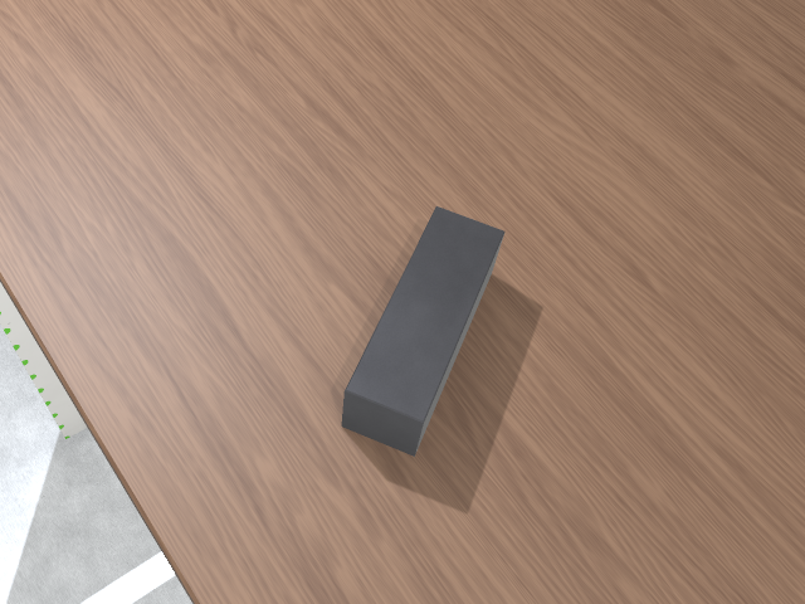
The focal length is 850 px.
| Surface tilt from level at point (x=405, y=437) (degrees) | 90 |
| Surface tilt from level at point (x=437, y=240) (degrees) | 0 |
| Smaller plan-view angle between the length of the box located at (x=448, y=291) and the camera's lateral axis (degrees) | 68 |
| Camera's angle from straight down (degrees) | 34 |
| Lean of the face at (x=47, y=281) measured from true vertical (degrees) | 90 |
